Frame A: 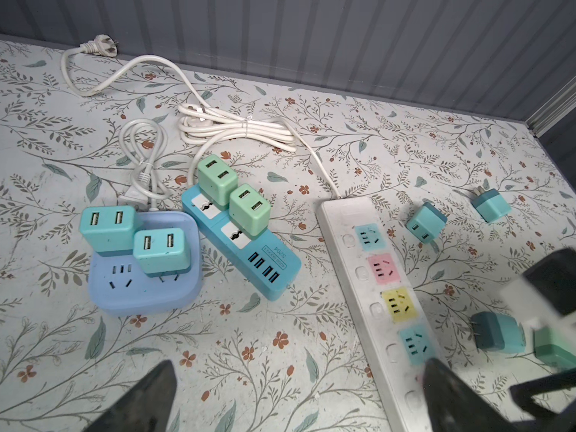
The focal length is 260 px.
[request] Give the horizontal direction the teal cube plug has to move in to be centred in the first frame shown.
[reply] right
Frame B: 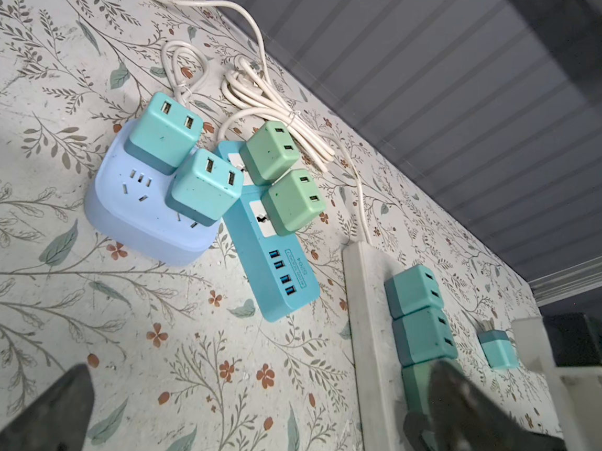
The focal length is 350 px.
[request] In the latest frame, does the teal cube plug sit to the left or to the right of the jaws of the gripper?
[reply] left
